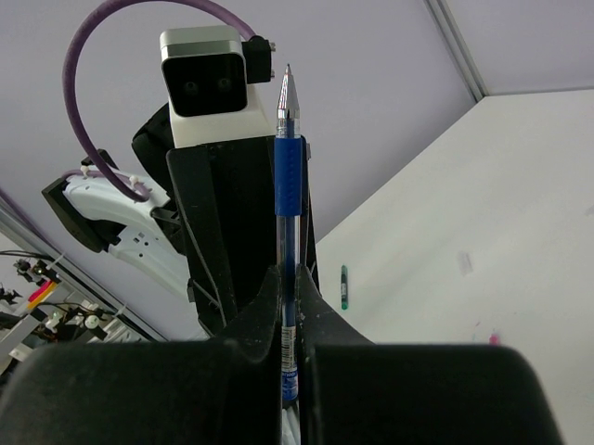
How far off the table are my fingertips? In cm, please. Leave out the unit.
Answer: 32.5
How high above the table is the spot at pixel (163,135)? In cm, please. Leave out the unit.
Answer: 39.7
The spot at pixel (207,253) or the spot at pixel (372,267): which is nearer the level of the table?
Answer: spot at pixel (372,267)
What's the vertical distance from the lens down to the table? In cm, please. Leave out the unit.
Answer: 39.5
